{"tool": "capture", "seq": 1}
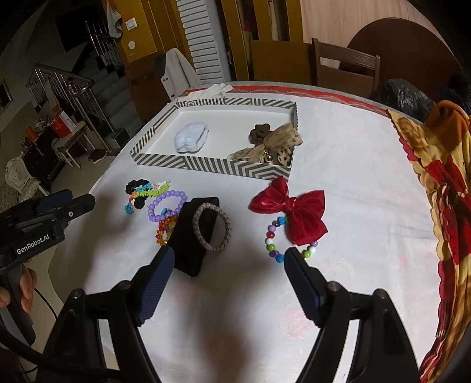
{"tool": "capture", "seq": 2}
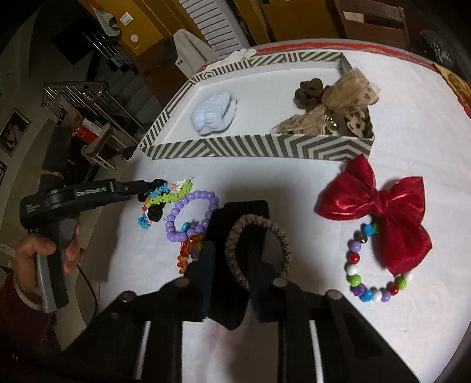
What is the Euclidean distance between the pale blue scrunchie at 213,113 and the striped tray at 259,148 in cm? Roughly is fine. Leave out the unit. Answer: 9
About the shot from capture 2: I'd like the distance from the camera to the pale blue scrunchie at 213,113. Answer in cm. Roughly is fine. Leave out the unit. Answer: 22
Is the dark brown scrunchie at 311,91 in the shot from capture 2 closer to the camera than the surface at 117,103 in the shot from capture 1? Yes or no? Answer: yes
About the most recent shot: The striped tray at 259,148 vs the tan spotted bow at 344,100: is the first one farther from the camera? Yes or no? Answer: yes
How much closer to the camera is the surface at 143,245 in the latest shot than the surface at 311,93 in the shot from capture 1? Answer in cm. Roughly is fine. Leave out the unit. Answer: 24
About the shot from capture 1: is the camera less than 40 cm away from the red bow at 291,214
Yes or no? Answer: yes
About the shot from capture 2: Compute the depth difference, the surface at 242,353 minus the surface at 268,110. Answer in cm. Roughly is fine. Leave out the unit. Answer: -11
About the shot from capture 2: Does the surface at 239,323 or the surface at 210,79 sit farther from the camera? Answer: surface at 210,79
